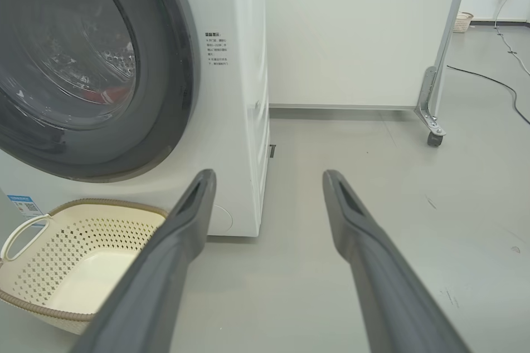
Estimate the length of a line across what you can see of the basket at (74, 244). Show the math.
True size ≈ 24.7 cm
Edge pixels: (26, 310), (108, 199)
Apparent size = √((108 - 26)² + (310 - 199)²) = 138 px
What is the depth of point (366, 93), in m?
1.013
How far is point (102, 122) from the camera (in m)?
0.495
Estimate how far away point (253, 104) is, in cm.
50.8
